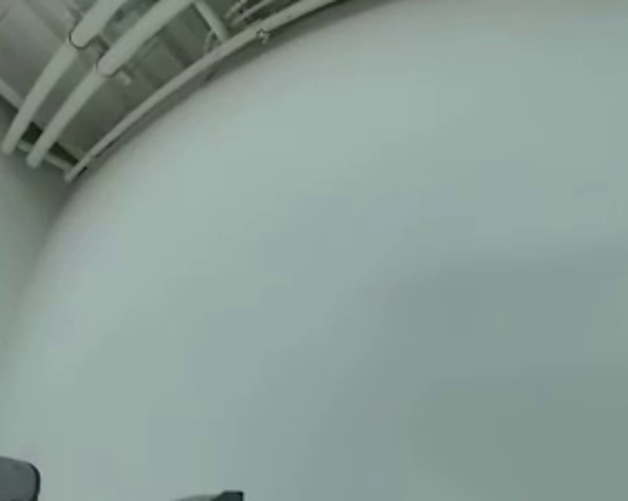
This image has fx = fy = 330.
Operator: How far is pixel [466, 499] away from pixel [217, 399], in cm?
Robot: 33.5 cm.
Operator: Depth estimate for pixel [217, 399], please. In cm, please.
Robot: 42.8 cm.
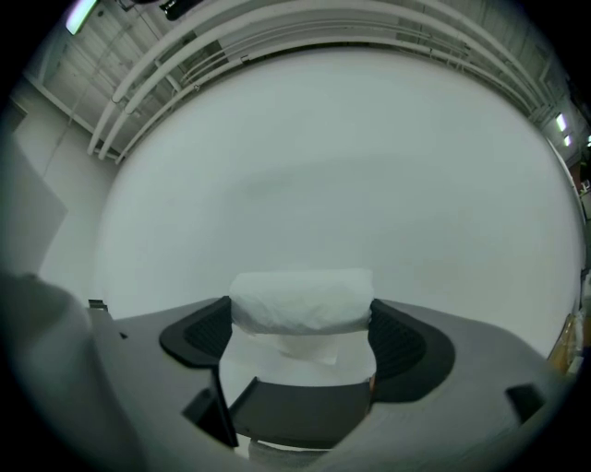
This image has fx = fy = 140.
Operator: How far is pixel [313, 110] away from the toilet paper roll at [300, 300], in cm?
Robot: 38.1 cm.
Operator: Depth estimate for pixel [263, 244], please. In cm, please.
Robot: 22.1 cm.
